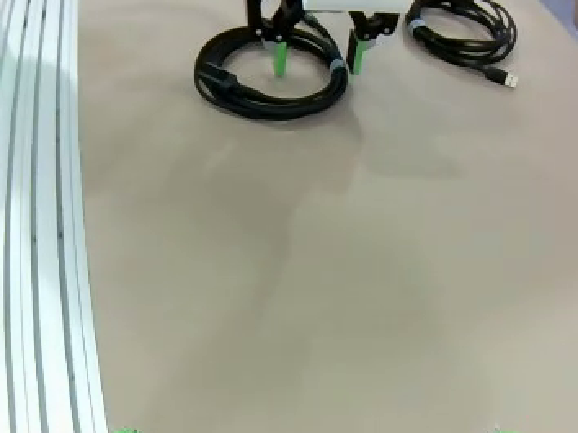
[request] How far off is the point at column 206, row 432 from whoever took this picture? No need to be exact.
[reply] 34 cm
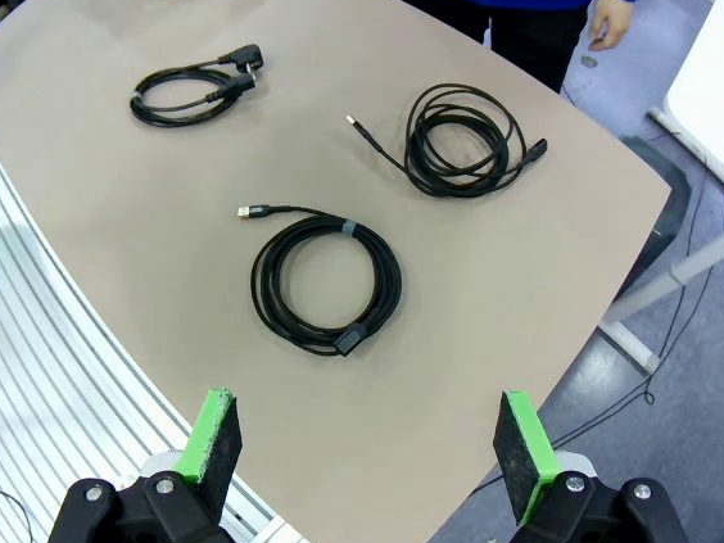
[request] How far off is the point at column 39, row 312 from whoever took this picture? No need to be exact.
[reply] 62 cm
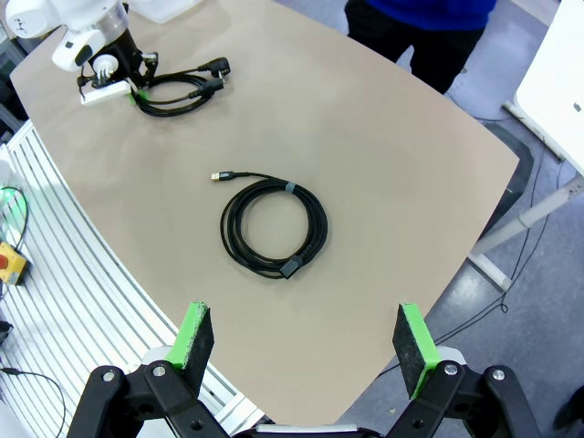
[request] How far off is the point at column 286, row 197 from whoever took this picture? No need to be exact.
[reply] 49 cm
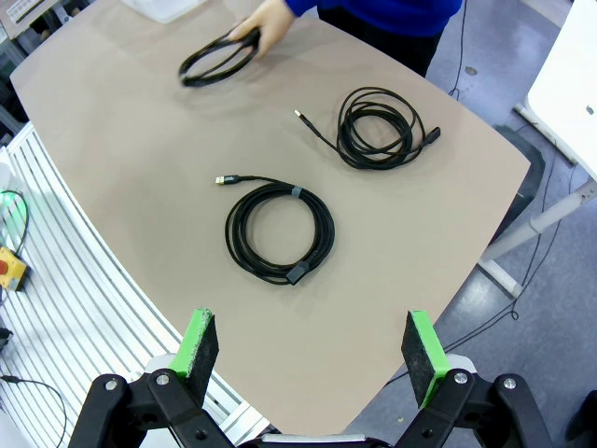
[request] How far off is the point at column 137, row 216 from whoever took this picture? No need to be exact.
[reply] 49 cm
